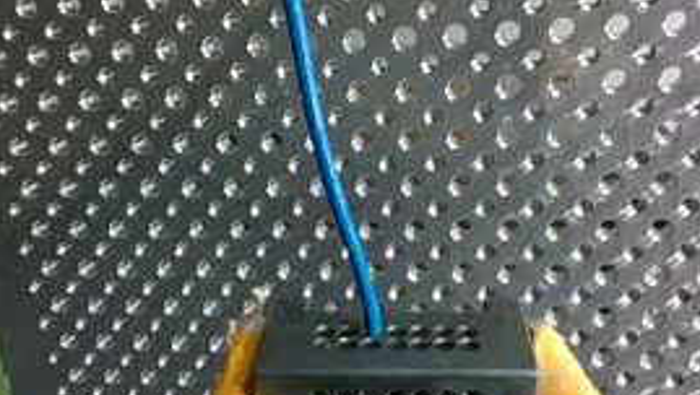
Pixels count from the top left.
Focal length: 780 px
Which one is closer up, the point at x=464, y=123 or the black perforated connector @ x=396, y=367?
the black perforated connector @ x=396, y=367
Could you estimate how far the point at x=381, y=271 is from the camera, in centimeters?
34.8 cm
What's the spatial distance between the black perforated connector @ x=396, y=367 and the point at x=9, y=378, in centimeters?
36.7 cm
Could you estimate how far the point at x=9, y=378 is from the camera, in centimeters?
41.8 cm
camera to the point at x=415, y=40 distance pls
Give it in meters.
0.311 m
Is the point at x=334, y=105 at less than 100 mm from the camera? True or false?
false
